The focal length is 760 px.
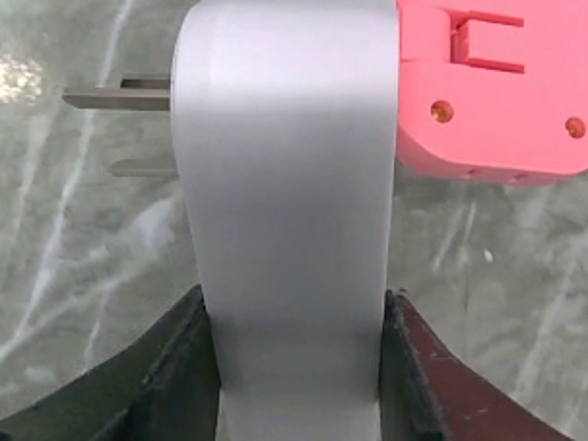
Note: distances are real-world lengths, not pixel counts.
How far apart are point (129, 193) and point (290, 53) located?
0.149 metres

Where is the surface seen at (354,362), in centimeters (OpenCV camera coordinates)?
(1.1, 2.6, 13.8)

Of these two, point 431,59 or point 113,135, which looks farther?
point 113,135

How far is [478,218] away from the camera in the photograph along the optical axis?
27.3 centimetres

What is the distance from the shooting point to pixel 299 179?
4.05 inches

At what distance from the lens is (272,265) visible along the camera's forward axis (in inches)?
4.59

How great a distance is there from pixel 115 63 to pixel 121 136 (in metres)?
0.022

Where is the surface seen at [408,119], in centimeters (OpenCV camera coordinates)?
(2.7, -2.3, 17.4)

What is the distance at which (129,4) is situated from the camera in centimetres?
23.4

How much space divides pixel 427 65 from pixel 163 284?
11.2 cm

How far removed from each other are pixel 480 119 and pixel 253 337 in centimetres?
8.2

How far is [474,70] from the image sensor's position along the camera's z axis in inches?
7.08

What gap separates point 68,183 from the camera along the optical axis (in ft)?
0.761

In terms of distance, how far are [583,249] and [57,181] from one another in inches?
7.57

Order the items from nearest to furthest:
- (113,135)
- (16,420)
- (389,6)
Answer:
1. (16,420)
2. (389,6)
3. (113,135)

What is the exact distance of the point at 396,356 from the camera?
0.372 ft

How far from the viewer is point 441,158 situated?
176 millimetres

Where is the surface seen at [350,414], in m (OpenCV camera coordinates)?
(0.012, 0.039, 0.154)

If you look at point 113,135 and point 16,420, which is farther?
point 113,135

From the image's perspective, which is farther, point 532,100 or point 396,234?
point 396,234

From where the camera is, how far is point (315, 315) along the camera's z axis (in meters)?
0.126

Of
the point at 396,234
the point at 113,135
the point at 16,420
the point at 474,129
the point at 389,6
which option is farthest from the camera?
the point at 396,234

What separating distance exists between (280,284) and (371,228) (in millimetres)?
19
